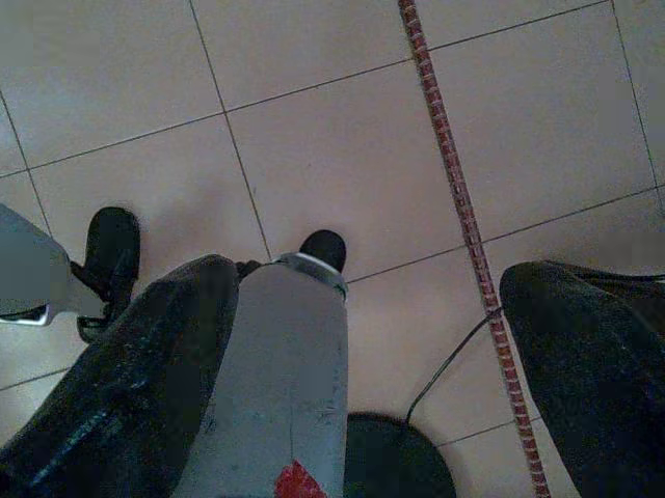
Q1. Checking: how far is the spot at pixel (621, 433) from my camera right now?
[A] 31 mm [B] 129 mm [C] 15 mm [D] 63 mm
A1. [D]

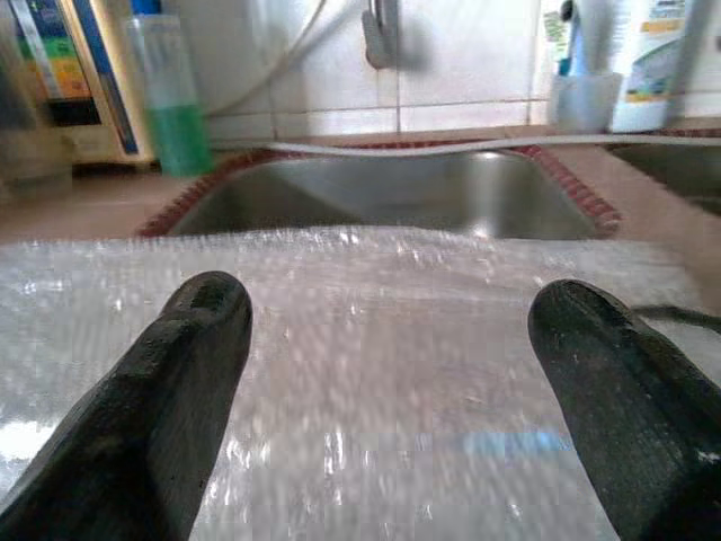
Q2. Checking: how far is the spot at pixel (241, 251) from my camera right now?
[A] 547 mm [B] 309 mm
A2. [B]

